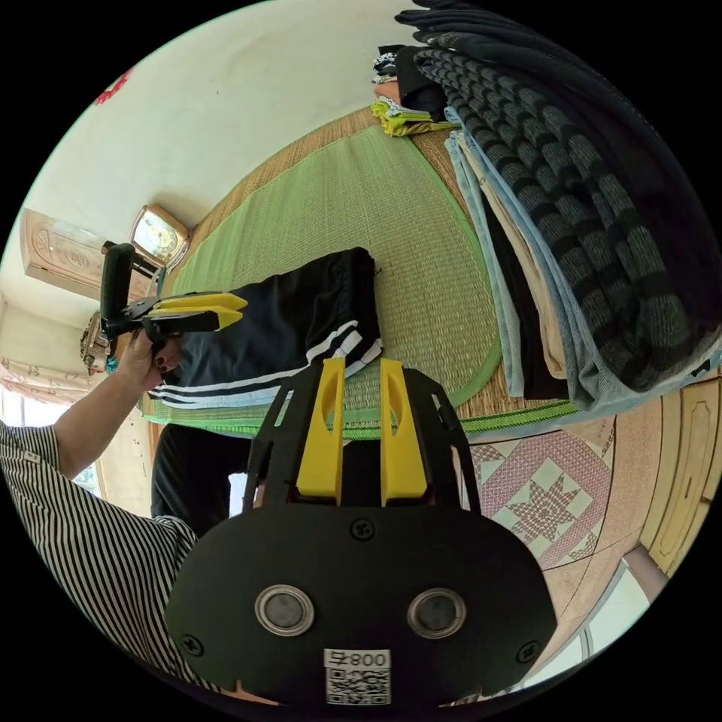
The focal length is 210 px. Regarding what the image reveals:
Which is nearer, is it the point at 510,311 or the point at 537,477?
the point at 510,311

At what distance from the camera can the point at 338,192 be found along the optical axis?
1.109 ft

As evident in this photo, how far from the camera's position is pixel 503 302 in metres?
0.179

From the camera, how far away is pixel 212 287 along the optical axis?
0.485m

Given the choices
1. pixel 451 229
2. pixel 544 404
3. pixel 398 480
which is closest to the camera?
pixel 398 480

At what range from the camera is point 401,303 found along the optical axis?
0.814 ft

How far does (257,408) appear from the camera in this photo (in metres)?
0.324

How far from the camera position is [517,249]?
140mm

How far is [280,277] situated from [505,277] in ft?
1.097

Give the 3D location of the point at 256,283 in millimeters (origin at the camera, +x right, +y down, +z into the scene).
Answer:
(-207, -156, 354)

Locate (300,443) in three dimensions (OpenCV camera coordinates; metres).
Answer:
(-0.023, 0.028, 0.071)

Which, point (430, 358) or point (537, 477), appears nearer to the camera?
point (430, 358)

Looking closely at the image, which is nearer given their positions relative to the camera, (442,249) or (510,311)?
(510,311)

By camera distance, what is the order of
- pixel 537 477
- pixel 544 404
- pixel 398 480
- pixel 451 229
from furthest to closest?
pixel 537 477, pixel 451 229, pixel 544 404, pixel 398 480

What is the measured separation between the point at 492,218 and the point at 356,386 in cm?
25.6

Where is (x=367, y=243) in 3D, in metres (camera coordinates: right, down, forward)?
(0.003, -0.183, 0.285)

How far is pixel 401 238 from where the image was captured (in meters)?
0.263

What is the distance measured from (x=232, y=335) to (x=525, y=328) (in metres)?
0.460

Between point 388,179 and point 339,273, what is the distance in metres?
0.227

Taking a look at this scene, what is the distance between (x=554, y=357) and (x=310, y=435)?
0.562ft

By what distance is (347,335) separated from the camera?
0.764 feet

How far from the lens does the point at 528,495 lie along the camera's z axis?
0.576 meters

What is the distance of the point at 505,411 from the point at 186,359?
707mm
